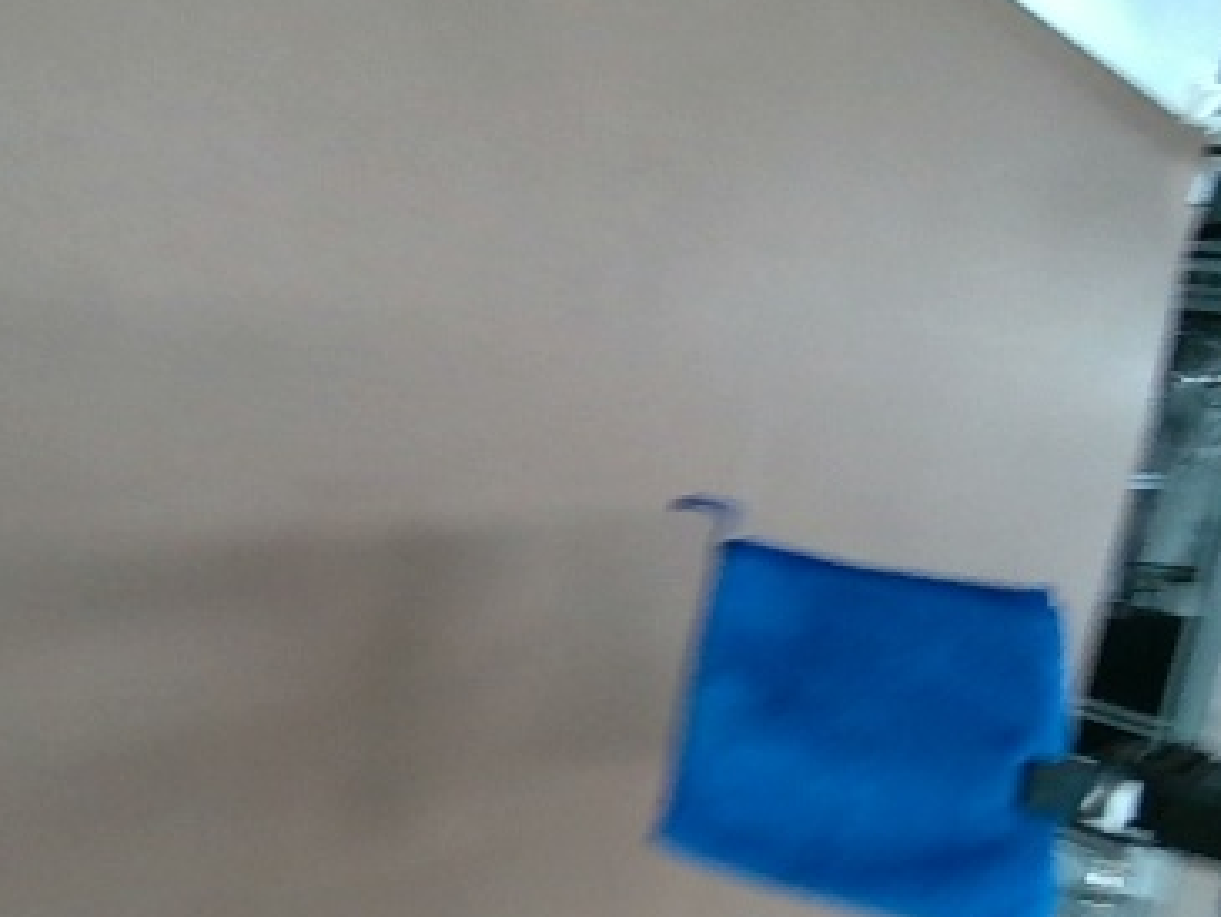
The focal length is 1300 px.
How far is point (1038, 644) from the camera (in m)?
0.55
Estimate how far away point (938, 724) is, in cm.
54.6
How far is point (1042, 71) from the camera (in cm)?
105.5
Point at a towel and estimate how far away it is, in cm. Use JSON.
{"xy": [871, 737], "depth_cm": 55.1}
